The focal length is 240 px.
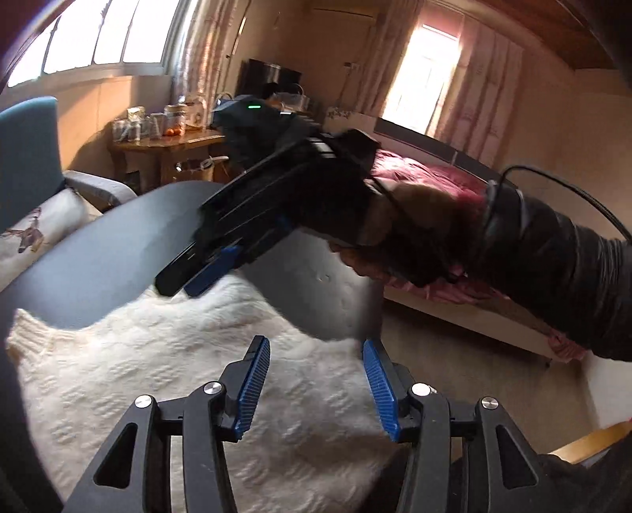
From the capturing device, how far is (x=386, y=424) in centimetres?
7.7

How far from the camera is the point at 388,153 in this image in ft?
7.256

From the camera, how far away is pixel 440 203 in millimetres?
160

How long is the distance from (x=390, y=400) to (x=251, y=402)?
54mm

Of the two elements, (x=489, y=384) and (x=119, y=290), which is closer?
(x=119, y=290)

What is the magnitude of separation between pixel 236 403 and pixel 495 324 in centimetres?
129.3

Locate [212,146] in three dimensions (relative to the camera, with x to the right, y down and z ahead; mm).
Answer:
(-576, -719, 1129)

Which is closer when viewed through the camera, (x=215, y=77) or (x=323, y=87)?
(x=215, y=77)

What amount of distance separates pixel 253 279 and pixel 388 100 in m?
2.751

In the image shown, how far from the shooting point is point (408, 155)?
2.326 meters

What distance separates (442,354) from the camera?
981mm

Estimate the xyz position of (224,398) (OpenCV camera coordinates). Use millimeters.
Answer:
(-33, 44, 76)

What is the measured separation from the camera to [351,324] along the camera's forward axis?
30.0 centimetres

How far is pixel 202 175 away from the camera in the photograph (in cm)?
101.5

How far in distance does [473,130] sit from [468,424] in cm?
311.4

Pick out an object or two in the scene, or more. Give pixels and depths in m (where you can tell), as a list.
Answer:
- pink cover (427, 174)
- white knitted sweater (166, 367)
- printed cushion (32, 229)
- wooden side table (170, 150): 0.754 m

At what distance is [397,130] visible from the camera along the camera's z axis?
222.4 centimetres
